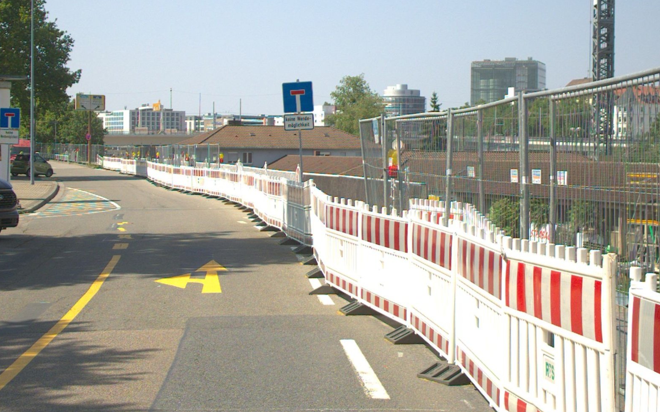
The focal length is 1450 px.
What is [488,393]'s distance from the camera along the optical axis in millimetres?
8792

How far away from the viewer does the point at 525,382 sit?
7588 millimetres

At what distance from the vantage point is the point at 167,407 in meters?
9.04

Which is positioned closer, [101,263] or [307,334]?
[307,334]

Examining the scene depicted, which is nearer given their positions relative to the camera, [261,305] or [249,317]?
[249,317]

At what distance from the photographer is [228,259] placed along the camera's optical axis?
22.0 m

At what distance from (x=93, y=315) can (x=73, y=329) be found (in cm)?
128

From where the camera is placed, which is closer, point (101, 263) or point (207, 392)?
point (207, 392)

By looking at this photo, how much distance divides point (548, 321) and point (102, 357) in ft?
17.4

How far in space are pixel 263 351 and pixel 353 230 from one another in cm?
373

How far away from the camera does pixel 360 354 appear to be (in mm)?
11683

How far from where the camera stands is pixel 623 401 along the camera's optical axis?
5.81 m

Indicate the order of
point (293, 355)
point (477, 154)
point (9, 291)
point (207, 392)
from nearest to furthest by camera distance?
point (207, 392) < point (293, 355) < point (477, 154) < point (9, 291)

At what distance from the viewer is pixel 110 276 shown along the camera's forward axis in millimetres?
19251

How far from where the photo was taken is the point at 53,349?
476 inches

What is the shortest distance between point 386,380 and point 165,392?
1682 mm

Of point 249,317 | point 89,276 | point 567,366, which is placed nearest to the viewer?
point 567,366

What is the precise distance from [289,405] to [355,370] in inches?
61.8

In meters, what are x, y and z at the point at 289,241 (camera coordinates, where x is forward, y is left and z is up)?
(25.93, 0.72, -0.64)

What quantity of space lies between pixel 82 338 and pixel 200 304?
119 inches

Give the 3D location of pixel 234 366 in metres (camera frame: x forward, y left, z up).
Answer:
(10.96, 0.72, -1.20)

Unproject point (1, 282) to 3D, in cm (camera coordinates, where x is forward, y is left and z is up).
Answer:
(1921, 436, -101)

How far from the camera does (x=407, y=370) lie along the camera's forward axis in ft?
35.4
